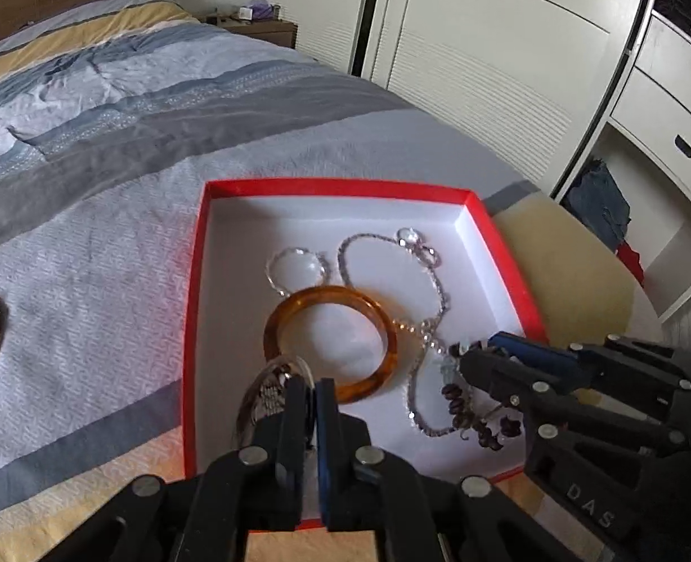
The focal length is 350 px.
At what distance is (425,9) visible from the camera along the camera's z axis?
0.896m

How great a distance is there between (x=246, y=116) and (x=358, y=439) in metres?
0.373

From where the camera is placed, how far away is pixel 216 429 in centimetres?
15.2

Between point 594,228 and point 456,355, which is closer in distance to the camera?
point 456,355

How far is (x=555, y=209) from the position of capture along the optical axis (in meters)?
0.381

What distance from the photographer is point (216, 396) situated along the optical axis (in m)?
0.162

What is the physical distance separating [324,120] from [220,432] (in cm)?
34.8

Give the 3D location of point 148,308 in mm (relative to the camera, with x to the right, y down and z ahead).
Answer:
(-119, 16, 185)

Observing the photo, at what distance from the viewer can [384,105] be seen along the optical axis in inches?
17.41

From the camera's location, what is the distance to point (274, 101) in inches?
15.71

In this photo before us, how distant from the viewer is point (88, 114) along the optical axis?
0.339 m

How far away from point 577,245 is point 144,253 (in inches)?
16.91

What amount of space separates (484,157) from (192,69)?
0.494 m

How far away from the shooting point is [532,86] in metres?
0.791

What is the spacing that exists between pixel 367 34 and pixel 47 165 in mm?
1304

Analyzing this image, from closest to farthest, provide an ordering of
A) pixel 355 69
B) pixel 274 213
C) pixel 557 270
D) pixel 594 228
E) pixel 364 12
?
pixel 274 213 < pixel 557 270 < pixel 594 228 < pixel 364 12 < pixel 355 69

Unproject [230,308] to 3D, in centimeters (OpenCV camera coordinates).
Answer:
(-6.8, 1.6, 19.7)

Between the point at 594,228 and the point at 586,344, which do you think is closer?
the point at 586,344

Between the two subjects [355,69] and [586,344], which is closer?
[586,344]

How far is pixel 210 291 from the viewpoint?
0.195m

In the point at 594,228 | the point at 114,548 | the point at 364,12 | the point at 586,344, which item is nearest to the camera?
the point at 114,548

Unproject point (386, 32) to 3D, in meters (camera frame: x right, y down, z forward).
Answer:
(0.180, -0.945, 1.068)

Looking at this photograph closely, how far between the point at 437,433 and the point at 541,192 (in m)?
0.374
